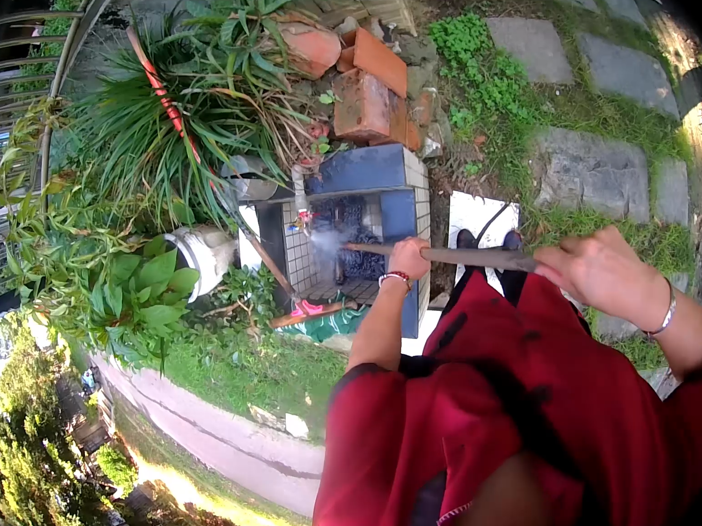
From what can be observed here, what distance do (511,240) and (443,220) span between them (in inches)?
14.79

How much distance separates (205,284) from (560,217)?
1.673 metres

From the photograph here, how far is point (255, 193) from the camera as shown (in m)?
0.766

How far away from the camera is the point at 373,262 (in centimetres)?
129.2

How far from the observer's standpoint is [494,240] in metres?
1.240

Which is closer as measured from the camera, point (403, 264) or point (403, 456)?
point (403, 456)

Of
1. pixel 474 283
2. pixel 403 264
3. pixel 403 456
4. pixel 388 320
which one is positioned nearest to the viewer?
pixel 403 456

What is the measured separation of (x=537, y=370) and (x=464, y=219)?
1.149 metres

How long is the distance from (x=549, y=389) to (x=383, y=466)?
158 mm

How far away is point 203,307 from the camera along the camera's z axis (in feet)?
3.577

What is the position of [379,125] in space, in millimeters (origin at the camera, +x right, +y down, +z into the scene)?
(83, -384, 710)

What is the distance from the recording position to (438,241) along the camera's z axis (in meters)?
1.286

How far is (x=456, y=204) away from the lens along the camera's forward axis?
4.133 feet

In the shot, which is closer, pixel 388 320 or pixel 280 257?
pixel 388 320

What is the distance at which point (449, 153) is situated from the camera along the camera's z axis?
1029 mm

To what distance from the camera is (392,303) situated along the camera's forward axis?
0.467 m

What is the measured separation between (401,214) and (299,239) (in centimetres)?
52.3

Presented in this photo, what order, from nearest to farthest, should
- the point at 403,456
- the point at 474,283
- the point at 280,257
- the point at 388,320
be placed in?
1. the point at 403,456
2. the point at 388,320
3. the point at 474,283
4. the point at 280,257

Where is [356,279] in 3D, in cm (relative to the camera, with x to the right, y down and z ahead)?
(2.6, 7.4, 129.2)

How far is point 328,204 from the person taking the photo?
1267mm

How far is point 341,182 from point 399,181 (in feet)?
0.538

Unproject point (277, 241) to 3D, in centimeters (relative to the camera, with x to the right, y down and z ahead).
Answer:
(-30.1, -9.1, 112.2)
